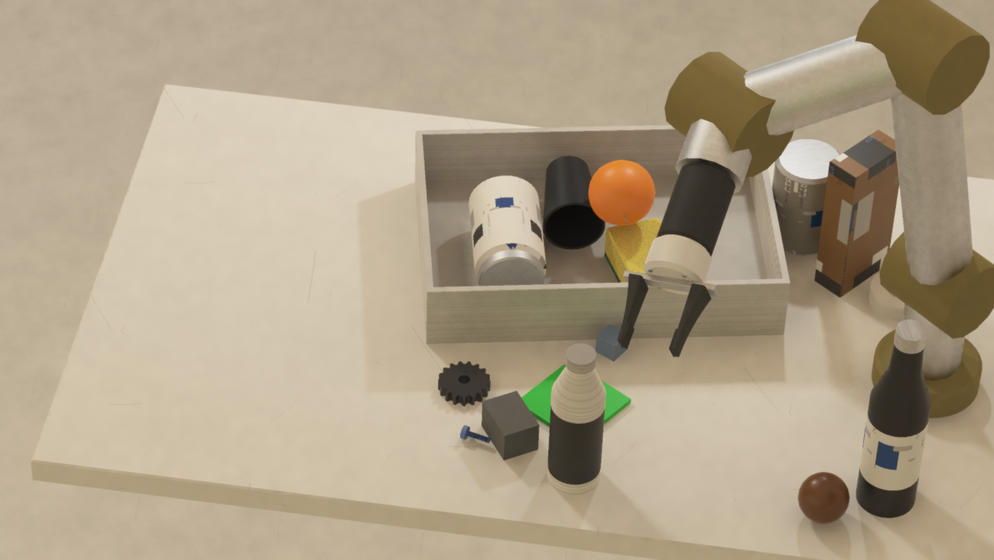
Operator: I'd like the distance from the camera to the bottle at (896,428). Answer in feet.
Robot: 10.3 ft
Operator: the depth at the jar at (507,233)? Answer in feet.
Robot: 11.2 ft
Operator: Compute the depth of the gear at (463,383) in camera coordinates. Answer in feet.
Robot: 11.0 ft
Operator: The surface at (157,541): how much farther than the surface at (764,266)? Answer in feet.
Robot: 2.3 ft
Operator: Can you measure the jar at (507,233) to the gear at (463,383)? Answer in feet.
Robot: 0.6 ft
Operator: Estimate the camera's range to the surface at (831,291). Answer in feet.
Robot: 11.4 ft
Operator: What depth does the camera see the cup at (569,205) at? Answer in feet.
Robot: 11.6 ft
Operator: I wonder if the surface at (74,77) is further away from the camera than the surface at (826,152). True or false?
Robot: True
